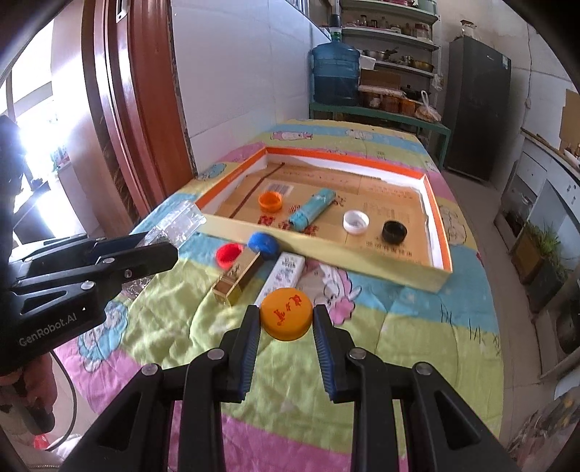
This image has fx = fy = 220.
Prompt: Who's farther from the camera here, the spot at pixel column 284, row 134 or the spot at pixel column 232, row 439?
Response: The spot at pixel column 284, row 134

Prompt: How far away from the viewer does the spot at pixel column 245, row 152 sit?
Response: 46.9 cm

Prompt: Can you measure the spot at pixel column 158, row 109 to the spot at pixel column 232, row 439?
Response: 44.2 cm

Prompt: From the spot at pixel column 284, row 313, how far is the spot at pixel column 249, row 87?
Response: 62.4 cm

